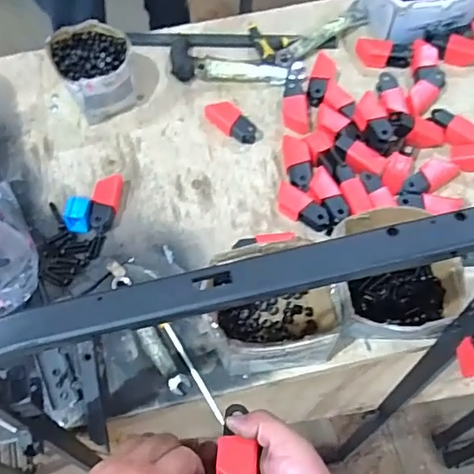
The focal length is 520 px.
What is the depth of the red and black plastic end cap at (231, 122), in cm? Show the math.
Opposite edges: (209, 104), (256, 141)
Real size ≈ 9.1 cm
Size in the image = √((256 - 209)² + (141 - 104)²) = 60 px
Distance = focal length · real size / size in the image = 520 · 9.1 / 60 = 78.9 cm
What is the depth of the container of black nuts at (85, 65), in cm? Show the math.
Opposite edges: (77, 24), (119, 112)
Real size ≈ 15.1 cm
Size in the image = √((119 - 77)² + (112 - 24)²) = 98 px
Distance = focal length · real size / size in the image = 520 · 15.1 / 98 = 80.1 cm
